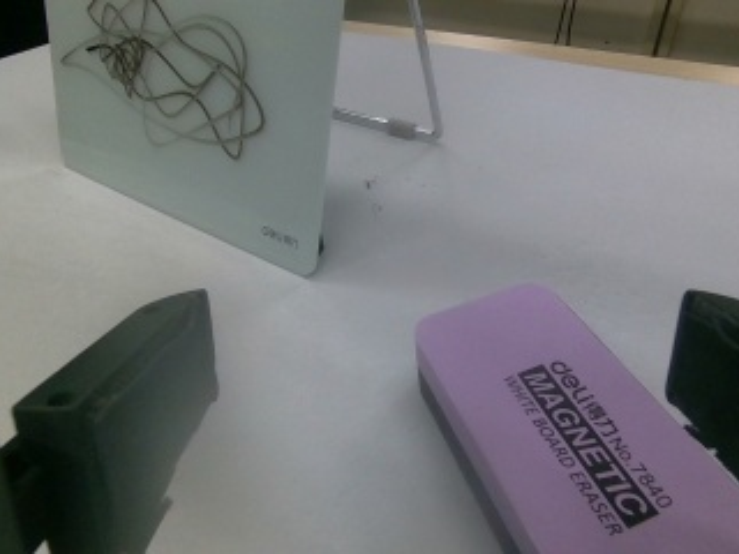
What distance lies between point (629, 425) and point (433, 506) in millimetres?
59

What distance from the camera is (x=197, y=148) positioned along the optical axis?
0.799 feet

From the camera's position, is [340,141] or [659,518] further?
[340,141]

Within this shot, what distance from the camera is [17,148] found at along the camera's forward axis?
352 millimetres

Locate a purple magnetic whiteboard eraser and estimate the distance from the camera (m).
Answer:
[564,425], 0.129 m

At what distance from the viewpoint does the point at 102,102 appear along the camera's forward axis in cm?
28.0

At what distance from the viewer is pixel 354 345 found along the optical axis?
0.631ft

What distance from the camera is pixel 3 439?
17.6 cm

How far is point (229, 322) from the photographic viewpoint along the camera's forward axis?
0.682ft

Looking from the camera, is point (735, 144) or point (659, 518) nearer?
point (659, 518)

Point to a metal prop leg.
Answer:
(426, 79)

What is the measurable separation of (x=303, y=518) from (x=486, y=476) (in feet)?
0.182

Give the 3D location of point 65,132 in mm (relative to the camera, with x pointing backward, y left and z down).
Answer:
(-314, 185, -88)

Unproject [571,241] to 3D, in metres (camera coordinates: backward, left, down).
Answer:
(-0.225, -0.093, -0.016)

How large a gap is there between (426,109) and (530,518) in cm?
28.5

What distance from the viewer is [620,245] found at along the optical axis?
219 millimetres

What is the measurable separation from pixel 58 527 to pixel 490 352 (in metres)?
0.115

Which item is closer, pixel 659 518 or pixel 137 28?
pixel 659 518

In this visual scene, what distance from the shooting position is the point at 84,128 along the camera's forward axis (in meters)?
0.298
